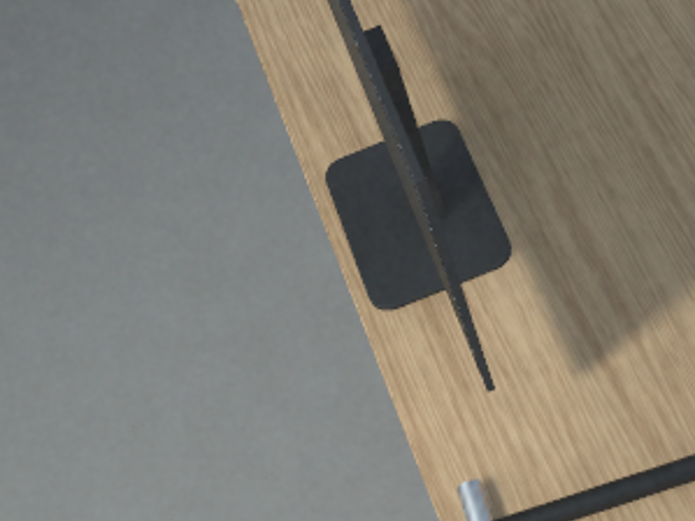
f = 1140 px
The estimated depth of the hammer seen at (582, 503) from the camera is 1.08 metres.
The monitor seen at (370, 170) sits 1.35 metres from the camera.
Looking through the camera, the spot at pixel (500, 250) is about 1.26 metres away.
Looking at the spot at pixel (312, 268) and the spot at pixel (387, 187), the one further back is the spot at pixel (312, 268).
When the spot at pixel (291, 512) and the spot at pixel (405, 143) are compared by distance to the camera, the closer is the spot at pixel (405, 143).
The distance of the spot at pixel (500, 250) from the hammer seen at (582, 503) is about 0.31 metres.
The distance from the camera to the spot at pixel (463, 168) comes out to 1.32 metres.
